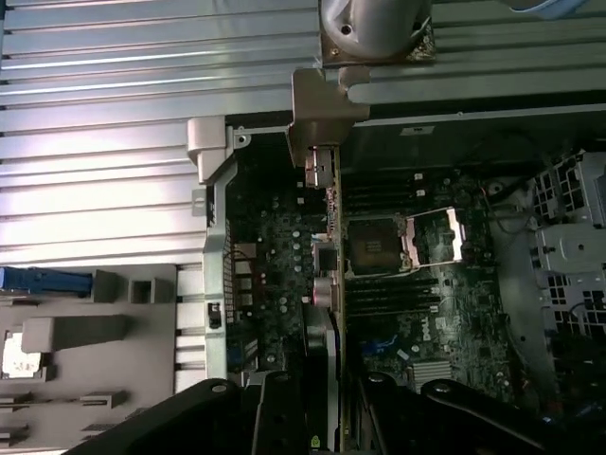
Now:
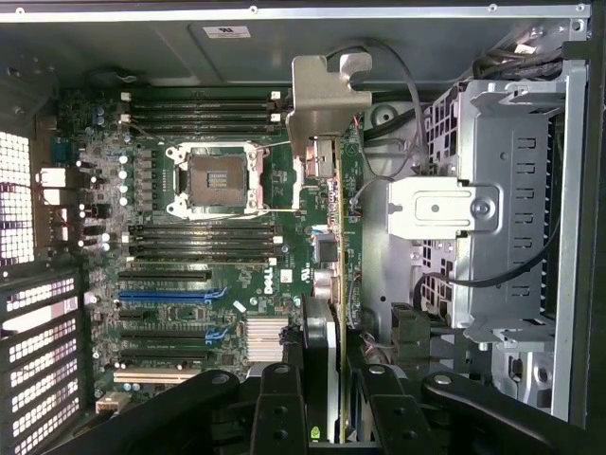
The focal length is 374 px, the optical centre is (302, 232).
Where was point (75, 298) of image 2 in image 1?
[256, 359]
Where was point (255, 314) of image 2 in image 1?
[418, 360]
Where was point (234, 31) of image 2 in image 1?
[422, 130]
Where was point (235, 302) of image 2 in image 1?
[398, 351]
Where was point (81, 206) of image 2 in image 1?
[263, 274]
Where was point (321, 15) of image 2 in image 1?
[503, 115]
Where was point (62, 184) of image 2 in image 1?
[254, 255]
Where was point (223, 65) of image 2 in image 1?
[387, 156]
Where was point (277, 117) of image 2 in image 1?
[422, 192]
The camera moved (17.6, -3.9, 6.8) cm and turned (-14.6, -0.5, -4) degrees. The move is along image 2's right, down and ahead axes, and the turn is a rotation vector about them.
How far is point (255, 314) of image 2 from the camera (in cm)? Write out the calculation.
Match in image 1: (418, 360)
Lens distortion: small
Without the rotation = (418, 360) rotated by (14.6, 0.5, 4) degrees = (410, 268)
Parallax in x = 410 − 255 = 155 px
Pixels from centre = 410 − 302 = 108 px
Depth = (focal length × move right − pixels from centre × move ahead) ÷ parallax = (374 × 17.6 − 108 × 6.8) ÷ 155 = (6582.4 − 734.4) ÷ 155 = 5848 ÷ 155 = 37.7 cm
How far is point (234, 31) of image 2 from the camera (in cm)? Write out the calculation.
Match in image 1: (422, 130)
Lens distortion: small
Without the rotation = (422, 130) rotated by (14.6, 0.5, 4) degrees = (450, 27)
Parallax in x = 450 − 234 = 216 px
Pixels from centre = 450 − 302 = 148 px
Depth = (focal length × move right − pixels from centre × move ahead) ÷ parallax = (374 × 17.6 − 148 × 6.8) ÷ 216 = (6582.4 − 1006.4) ÷ 216 = 5576 ÷ 216 = 25.8 cm
